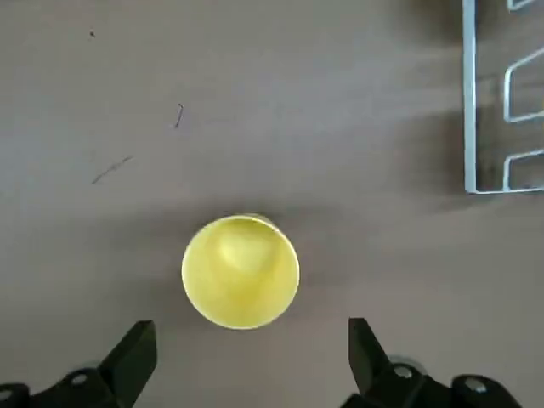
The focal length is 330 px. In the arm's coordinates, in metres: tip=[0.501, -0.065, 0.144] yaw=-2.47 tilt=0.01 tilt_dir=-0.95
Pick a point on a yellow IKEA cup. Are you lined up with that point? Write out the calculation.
Yellow IKEA cup: pixel (240, 270)
Going straight down, the gripper lands at: (263, 252)
Offset right in the picture ~ -0.021 m
Offset up in the picture ~ -0.017 m
Picture right, in the arm's axes = (cos(yaw), sin(yaw)) = (cos(-2.47), sin(-2.47)) = (-0.783, -0.622)
Picture up, in the arm's axes = (-sin(yaw), cos(yaw)) = (0.622, -0.783)
Move = offset right * picture right + offset up * picture up = -0.021 * (-0.783, -0.622) + (-0.017) * (0.622, -0.783) = (0.006, 0.026) m
Goal = tip + move = (0.501, -0.065) + (0.006, 0.026) = (0.507, -0.039) m
Distance to move = sqrt(0.006**2 + 0.026**2) = 0.027 m
Lined up (within 0.02 m)? 0.027 >= 0.02, so no
